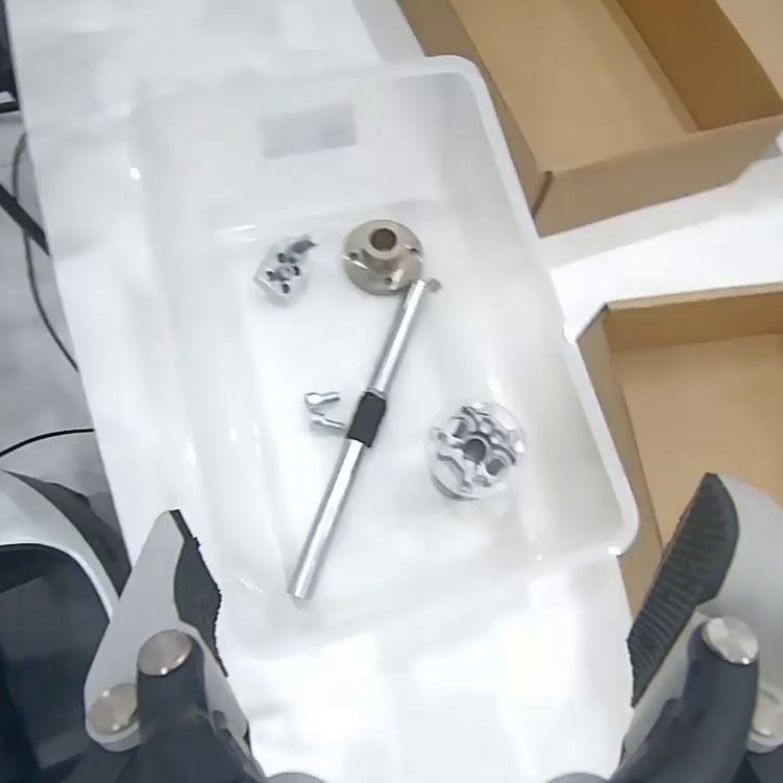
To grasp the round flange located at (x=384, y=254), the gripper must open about 5.5 centimeters.
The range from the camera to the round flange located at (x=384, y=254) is 33.8 centimeters.
